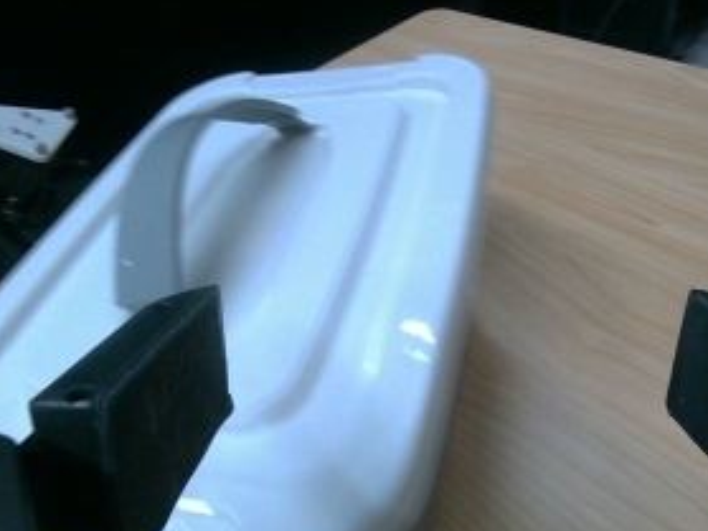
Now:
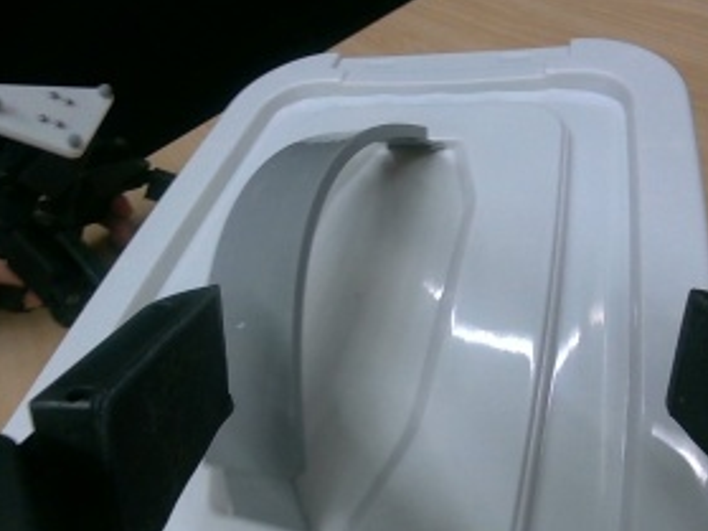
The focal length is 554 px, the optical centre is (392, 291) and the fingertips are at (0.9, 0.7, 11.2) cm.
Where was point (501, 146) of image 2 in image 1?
[357, 124]
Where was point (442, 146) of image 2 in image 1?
[318, 128]
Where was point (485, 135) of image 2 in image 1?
[347, 120]
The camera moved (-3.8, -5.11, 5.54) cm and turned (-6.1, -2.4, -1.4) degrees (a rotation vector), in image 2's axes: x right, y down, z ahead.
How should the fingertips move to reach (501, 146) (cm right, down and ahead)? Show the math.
Match in image 1: (357, 124)
Lens distortion: small
With the camera's turn undone = (357, 124) rotated by (6.1, 2.4, 1.4) degrees = (384, 57)
Parallax in x = 384 - 501 = -117 px
Pixels from centre = 384 - 392 = -8 px
Depth = (focal length * move right - pixels from centre * move ahead) / parallax = (554 * (-3.8) - (-8) * 5.54) / (-117) = (-2105.2 - (-44.32)) / (-117) = -2060.88 / (-117) = 17.6 cm
Right of the camera = (x - centre x) * depth / focal length = (501 - 392) * 17.6 / 554 = 3.5 cm
Down from the camera = (y - centre y) * depth / focal length = (146 - 291) * 17.6 / 554 = -4.6 cm
Offset = (right, down, depth) - fingertips = (3.5, -4.6, 17.6) - (0.9, 0.7, 11.2) = (2.6, -5.3, 6.4) cm
If I closed now, would that point be between the fingertips? no
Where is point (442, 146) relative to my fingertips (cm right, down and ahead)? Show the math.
Match in image 1: (318, 128)
Lens distortion: small
With the camera's turn undone = (318, 128) rotated by (6.1, 2.4, 1.4) degrees = (344, 61)
Parallax in x = 344 - 442 = -98 px
Pixels from centre = 344 - 392 = -48 px
Depth = (focal length * move right - pixels from centre * move ahead) / parallax = (554 * (-3.8) - (-48) * 5.54) / (-98) = (-2105.2 - (-265.92)) / (-98) = -1839.28 / (-98) = 18.8 cm
Right of the camera = (x - centre x) * depth / focal length = (442 - 392) * 18.8 / 554 = 1.7 cm
Down from the camera = (y - centre y) * depth / focal length = (146 - 291) * 18.8 / 554 = -4.9 cm
Offset = (right, down, depth) - fingertips = (1.7, -4.9, 18.8) - (0.9, 0.7, 11.2) = (0.8, -5.6, 7.6) cm
If I closed now, would that point be between the fingertips? no
